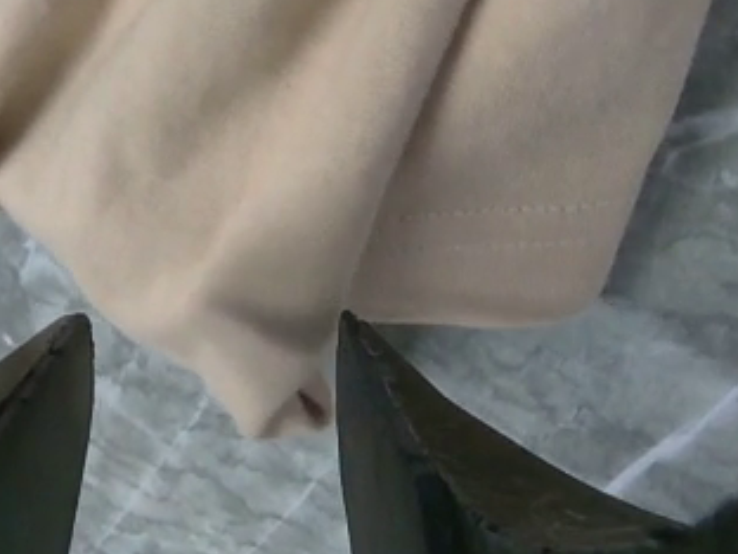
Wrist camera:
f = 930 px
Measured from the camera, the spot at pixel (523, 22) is 5 inches away.
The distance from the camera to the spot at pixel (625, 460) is 7 inches.
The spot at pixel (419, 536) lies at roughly 3 inches from the camera.
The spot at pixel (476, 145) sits 6 inches from the camera.
